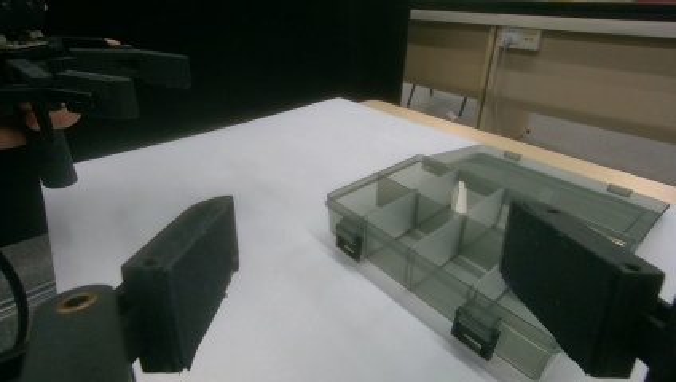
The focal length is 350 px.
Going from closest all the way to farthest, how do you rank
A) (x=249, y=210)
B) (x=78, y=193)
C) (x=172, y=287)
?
(x=172, y=287), (x=249, y=210), (x=78, y=193)

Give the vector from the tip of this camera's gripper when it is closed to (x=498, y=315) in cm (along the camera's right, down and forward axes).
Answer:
(8.0, 6.3, 7.8)

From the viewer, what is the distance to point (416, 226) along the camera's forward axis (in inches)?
12.58

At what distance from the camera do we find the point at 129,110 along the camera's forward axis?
0.684ft

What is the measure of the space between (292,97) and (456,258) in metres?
0.857

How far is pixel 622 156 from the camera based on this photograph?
70.80 inches

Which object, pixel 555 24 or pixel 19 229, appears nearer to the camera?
pixel 19 229

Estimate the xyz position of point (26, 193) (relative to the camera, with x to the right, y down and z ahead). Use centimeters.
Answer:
(-99.9, 0.8, 110.5)

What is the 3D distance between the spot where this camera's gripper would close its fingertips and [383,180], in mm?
223

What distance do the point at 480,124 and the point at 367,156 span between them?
1.471m

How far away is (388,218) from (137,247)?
227 mm

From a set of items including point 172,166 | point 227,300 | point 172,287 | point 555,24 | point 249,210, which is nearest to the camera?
point 172,287

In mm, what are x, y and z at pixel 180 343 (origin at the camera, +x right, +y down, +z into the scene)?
(-29, 28, 64)

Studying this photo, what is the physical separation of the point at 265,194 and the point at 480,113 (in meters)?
1.588

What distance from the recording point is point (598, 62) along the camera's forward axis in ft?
4.161

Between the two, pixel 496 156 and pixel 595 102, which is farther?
pixel 595 102

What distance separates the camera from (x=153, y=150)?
0.496 meters

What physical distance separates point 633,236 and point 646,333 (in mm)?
302

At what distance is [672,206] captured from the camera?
14.10 inches

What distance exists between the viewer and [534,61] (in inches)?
56.74

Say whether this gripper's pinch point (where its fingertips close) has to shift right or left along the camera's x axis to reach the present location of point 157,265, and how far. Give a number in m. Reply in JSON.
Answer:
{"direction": "left", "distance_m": 0.040}

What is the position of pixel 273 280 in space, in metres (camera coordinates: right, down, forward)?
(-0.050, 0.071, 0.273)

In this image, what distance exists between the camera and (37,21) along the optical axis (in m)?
0.245

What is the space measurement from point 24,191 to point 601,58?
203.3 centimetres

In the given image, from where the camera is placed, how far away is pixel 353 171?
1.412ft

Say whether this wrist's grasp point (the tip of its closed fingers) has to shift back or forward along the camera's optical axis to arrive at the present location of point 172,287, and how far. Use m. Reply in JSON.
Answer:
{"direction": "back", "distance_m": 0.052}

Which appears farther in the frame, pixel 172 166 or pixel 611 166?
pixel 611 166
